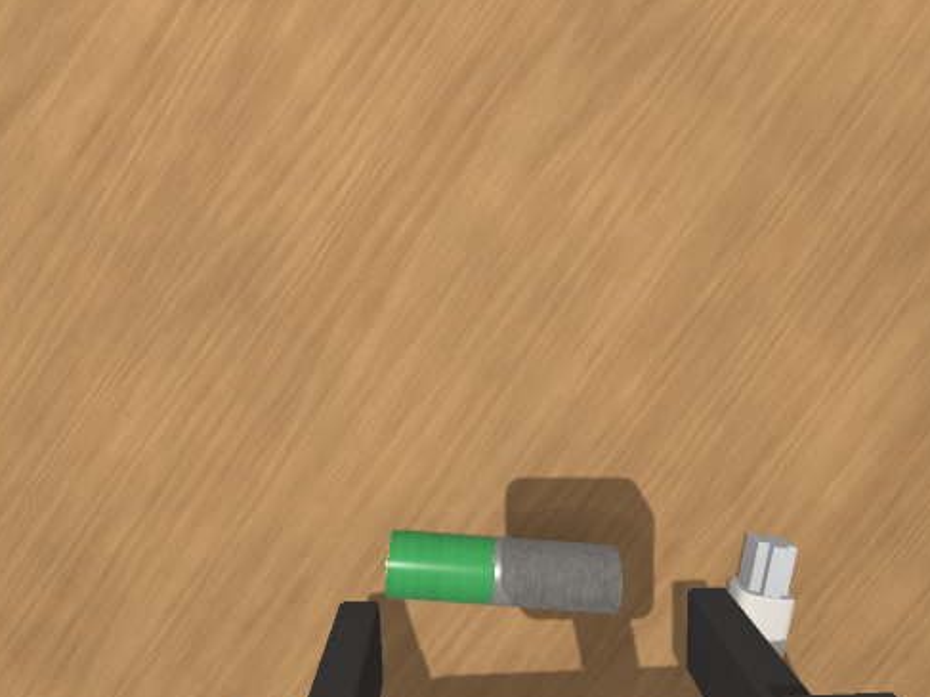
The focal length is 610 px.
does the gripper need to shift right to line up with the plug near (766, 587)

Yes.

Along the gripper's pointing direction, how far is the fingertip plane from the plug near (766, 587)? Reply in plain English.

Ignoring sideways offset, the plug near (766, 587) is ahead of the fingertips along the tool axis by 1.6cm.

Does point (457, 275) lie on the left-hand or right-hand side of the gripper? Reply in plain English.

Measured against the claw, point (457, 275) lies left.

What forward advance puts the fingertips level with the battery near (503, 571)? Reply in plain English.

The fingertips would draw even with the battery near (503, 571) after a forward move of 0.9cm.

